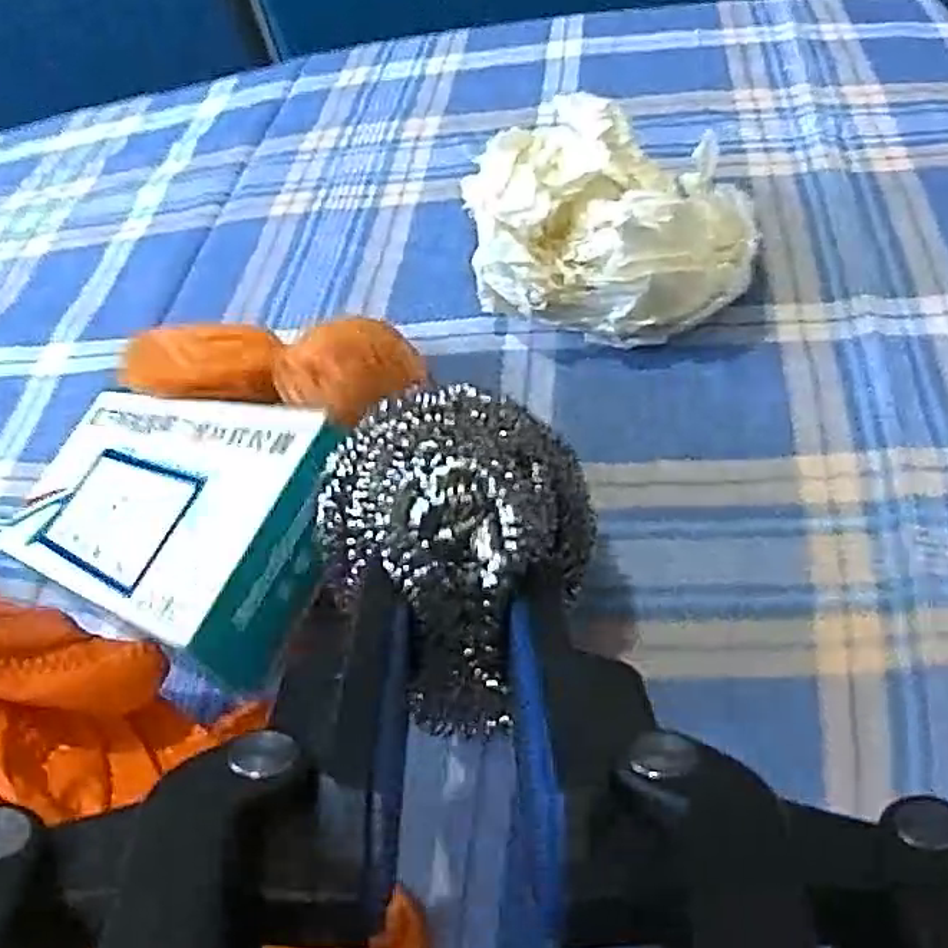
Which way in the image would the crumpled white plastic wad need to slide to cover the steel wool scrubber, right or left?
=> left
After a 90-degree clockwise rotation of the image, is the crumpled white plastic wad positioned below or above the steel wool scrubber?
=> below
